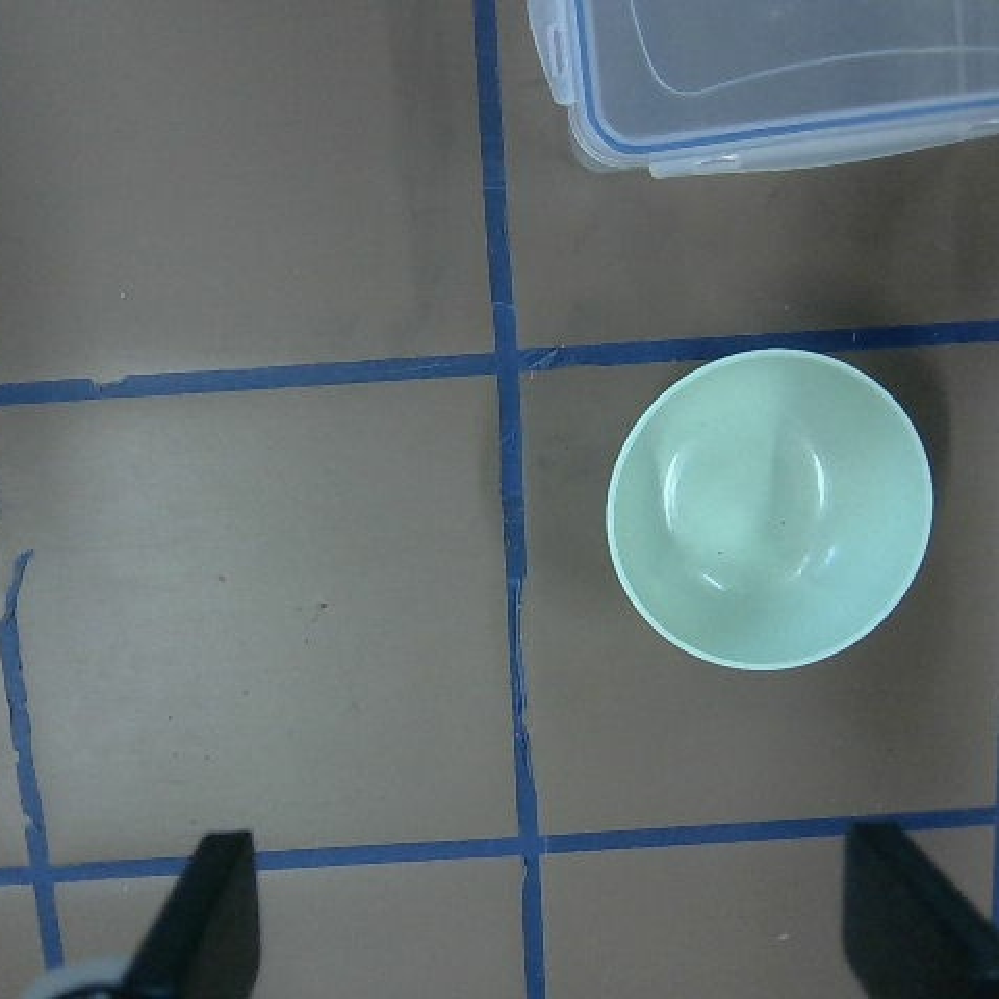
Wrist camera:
Prompt: Gripper needs to go left or right to reach the green bowl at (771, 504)?
Response: right

Prompt: how much further forward from the gripper tips to the green bowl
Roughly is fine.
Response: roughly 12 in

